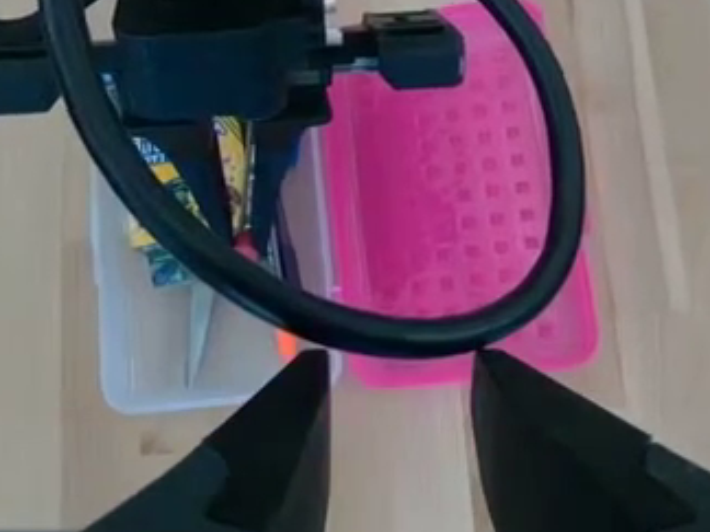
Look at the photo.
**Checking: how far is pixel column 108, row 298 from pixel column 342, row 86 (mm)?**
194 mm.

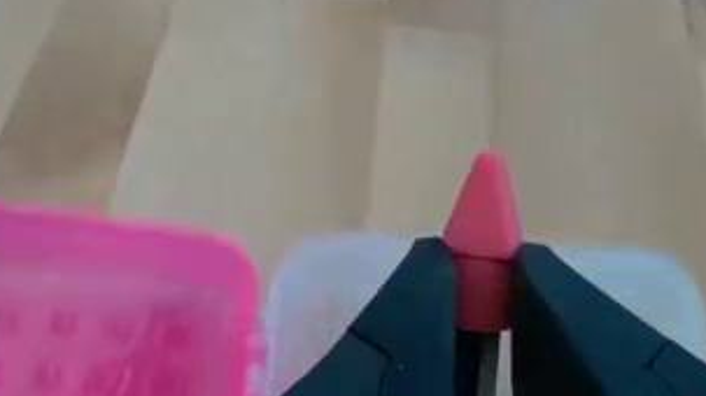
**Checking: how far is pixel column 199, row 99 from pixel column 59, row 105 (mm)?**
54 mm.

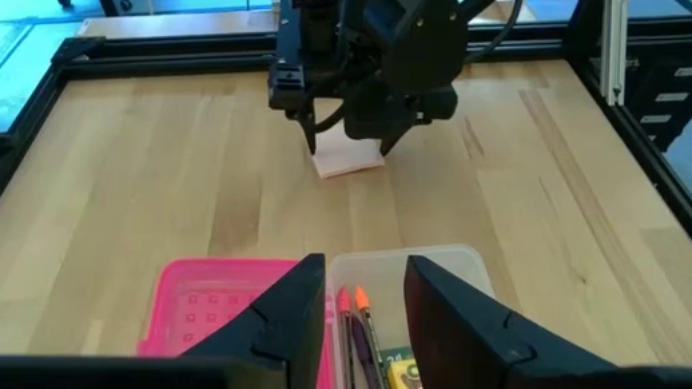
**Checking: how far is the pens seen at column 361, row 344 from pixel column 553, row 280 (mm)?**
191 mm.

